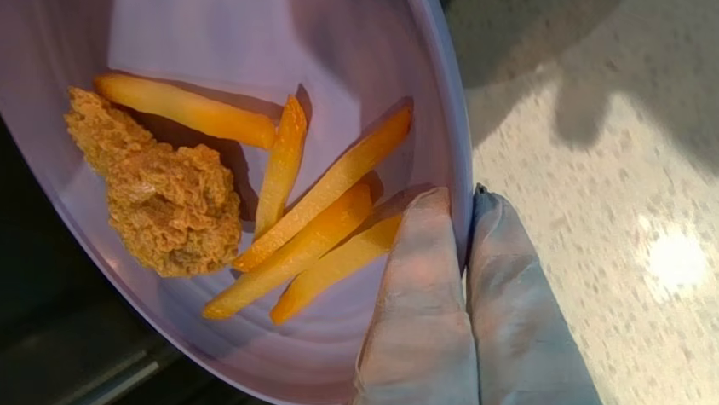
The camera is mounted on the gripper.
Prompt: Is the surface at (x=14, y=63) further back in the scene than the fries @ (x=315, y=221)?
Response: yes

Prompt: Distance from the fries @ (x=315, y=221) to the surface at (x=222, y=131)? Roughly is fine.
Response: I get 5 cm.

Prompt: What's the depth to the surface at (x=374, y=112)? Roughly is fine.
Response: Depth: 15 cm.

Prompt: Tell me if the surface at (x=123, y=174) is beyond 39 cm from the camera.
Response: no

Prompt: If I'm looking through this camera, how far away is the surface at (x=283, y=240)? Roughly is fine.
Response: Roughly 18 cm.

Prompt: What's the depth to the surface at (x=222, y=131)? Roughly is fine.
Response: Roughly 19 cm.

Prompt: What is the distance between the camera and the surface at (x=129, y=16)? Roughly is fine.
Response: It's about 19 cm away.

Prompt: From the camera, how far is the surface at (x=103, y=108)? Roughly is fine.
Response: 20 cm from the camera.

